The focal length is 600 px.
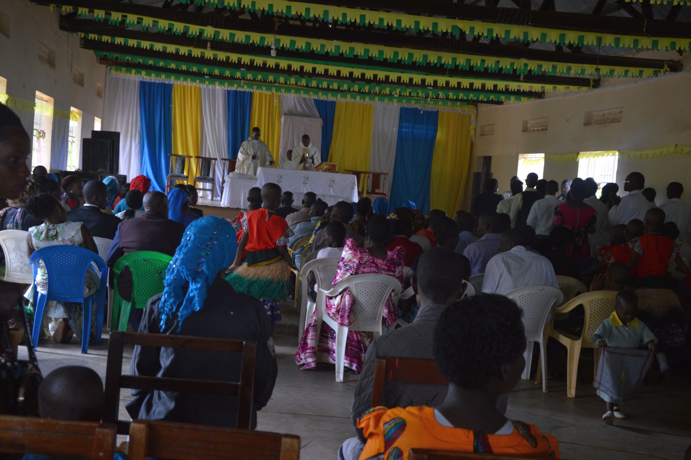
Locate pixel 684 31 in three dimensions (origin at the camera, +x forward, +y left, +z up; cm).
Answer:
(653, -369, 216)

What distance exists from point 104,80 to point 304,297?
447 inches

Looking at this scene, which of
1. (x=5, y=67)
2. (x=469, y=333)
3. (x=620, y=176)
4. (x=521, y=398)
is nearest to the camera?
(x=469, y=333)

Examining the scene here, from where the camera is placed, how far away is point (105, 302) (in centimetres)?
471

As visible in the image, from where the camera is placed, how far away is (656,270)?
15.2ft

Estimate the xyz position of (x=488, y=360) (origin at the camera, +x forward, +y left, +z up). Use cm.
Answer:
(130, -31, -28)

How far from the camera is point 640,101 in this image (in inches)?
375

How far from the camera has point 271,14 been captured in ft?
25.2

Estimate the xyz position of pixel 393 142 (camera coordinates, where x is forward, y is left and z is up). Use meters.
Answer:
(15.70, -1.25, 2.29)

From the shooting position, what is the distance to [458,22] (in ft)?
22.5

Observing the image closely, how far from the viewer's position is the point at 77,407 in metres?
1.36

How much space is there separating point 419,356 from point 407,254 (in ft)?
8.43

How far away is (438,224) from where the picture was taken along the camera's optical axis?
4.72m

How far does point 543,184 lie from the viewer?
25.4 feet

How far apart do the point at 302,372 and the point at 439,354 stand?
2.85m

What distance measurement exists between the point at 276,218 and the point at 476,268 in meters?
1.65

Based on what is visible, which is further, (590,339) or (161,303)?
(590,339)

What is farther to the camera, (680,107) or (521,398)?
(680,107)

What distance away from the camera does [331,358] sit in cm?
418

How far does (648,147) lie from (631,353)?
6.59 metres

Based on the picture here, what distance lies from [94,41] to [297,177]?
4447 mm

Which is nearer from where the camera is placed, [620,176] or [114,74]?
[620,176]

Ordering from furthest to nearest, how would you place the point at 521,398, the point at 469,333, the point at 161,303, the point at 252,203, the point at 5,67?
1. the point at 5,67
2. the point at 252,203
3. the point at 521,398
4. the point at 161,303
5. the point at 469,333
